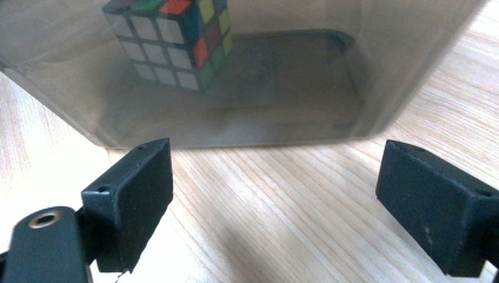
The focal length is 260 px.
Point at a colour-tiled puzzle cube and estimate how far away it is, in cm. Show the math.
Location: (172, 32)
Edges: (122, 45), (231, 45)
Apparent span = 231 - 122 = 109 px
Physical span ~ 3.9 cm
Depth = focal length * physical span / apparent span = 260 * 3.9 / 109 = 9.3 cm
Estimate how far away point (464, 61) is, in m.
0.187
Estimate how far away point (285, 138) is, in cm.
14.8
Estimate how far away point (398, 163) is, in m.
0.086
